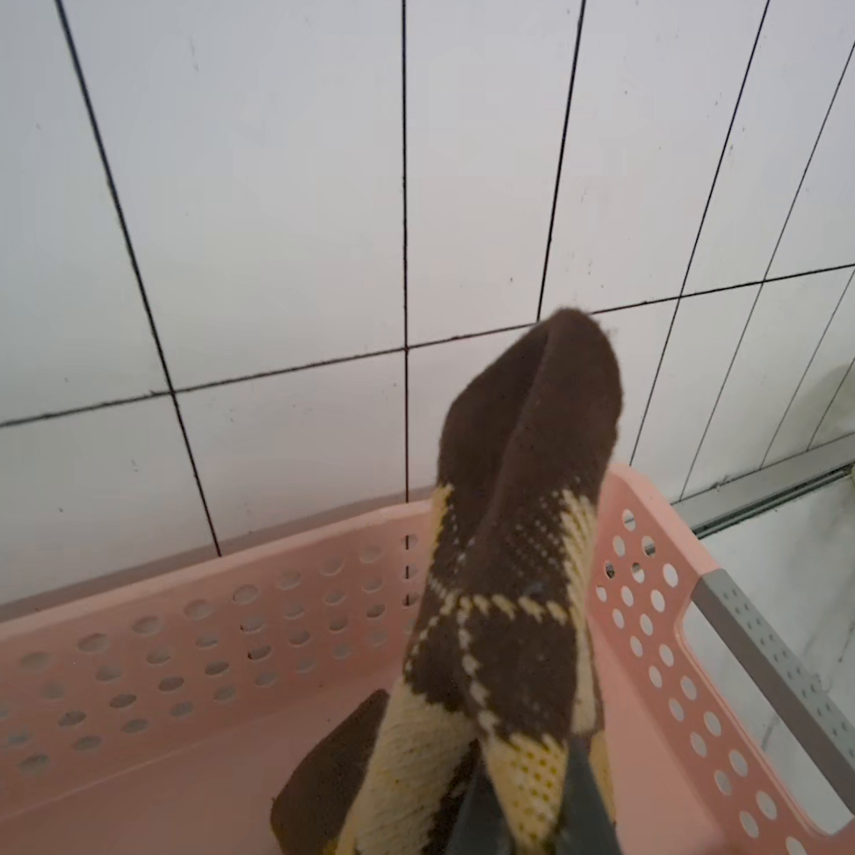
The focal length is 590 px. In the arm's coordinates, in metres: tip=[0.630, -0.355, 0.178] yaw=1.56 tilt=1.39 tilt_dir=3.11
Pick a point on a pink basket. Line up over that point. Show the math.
Pink basket: at (25, 782)
Where the gripper would land: (514, 758)
Offset right in the image ≈ -0.148 m
Offset up in the image ≈ 0.043 m (measured parallel to the ground, though from here the point appears below the landing spot)
Image right, in the arm's axes = (cos(yaw), sin(yaw)) = (cos(1.56), sin(1.56)) = (0.011, 1.000)
Image up, in the arm's axes = (-sin(yaw), cos(yaw)) = (-1.000, 0.011)
Move = offset right × image right + offset up × image up = -0.148 × (0.011, 1.000) + 0.043 × (-1.000, 0.011) = (-0.045, -0.148) m
Goal = tip + move = (0.630, -0.355) + (-0.045, -0.148) = (0.585, -0.503) m
Distance to move = √((-0.045)² + (-0.148)²) = 0.155 m
Lined up before moving (within 0.02 m)? 0.155 ≥ 0.02, so no
